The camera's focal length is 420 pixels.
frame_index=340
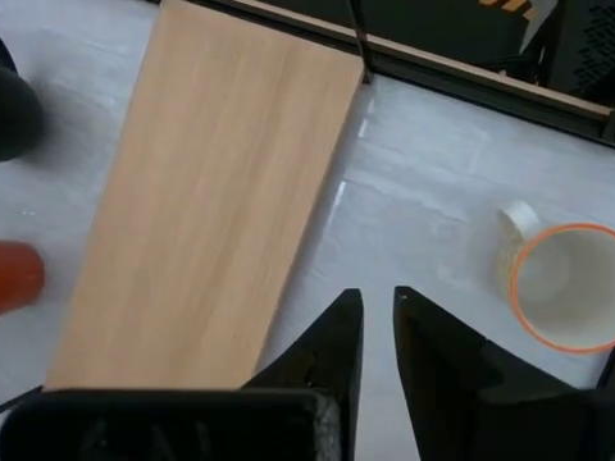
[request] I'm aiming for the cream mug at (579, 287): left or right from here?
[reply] right
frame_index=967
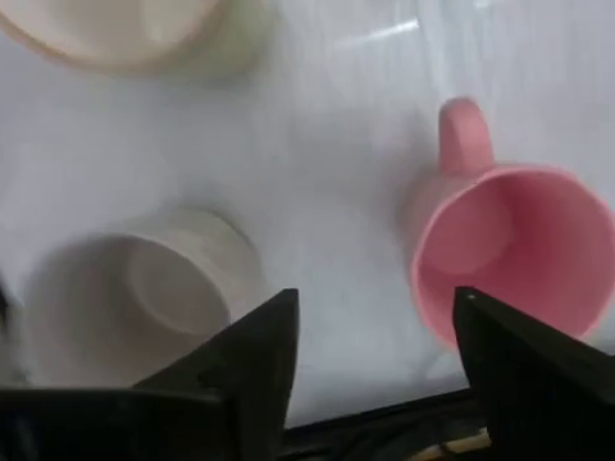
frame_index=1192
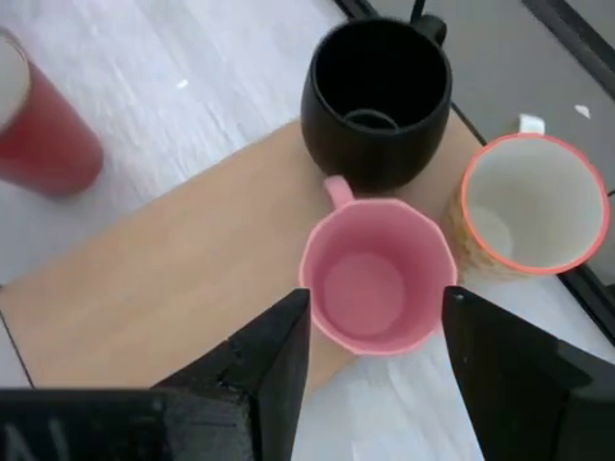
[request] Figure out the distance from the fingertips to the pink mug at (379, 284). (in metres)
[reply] 0.206 metres
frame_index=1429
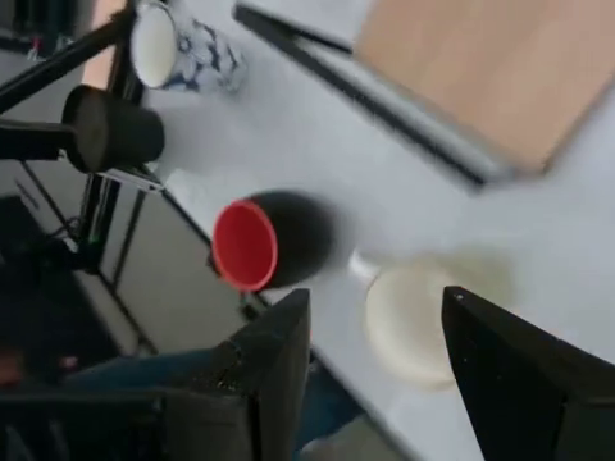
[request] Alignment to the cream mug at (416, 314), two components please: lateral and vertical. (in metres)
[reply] right: 0.047 metres; down: 0.099 metres
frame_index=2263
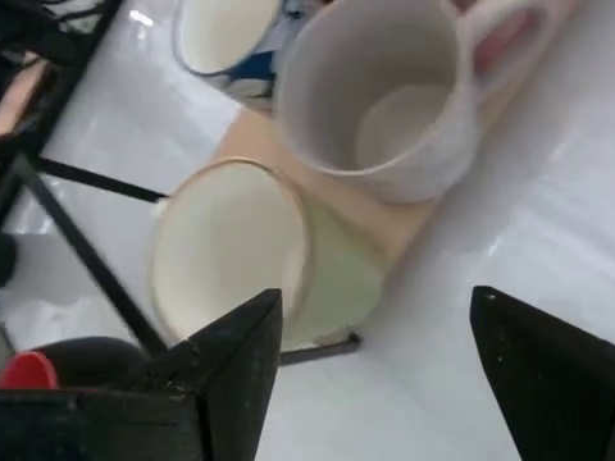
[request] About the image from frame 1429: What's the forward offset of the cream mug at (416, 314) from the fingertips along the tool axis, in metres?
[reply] 0.157 metres
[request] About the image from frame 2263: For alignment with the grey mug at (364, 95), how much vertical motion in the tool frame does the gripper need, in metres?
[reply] up: 0.045 metres
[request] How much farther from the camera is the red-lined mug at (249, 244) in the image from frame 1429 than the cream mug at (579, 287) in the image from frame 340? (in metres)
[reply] 0.093 metres
